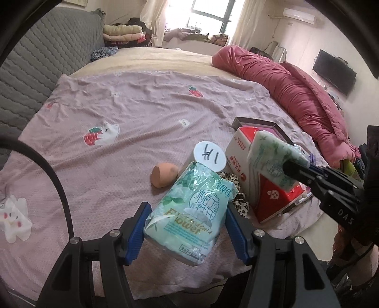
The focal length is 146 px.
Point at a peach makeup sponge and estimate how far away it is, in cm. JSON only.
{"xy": [163, 175], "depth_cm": 23.3}
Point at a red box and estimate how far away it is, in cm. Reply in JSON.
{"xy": [263, 185], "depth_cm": 23.1}
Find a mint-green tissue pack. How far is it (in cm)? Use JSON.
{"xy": [189, 211], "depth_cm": 9.9}
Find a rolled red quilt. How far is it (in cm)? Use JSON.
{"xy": [296, 94], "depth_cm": 64.2}
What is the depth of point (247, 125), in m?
0.444
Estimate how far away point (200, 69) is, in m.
0.840
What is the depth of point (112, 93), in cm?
41.7
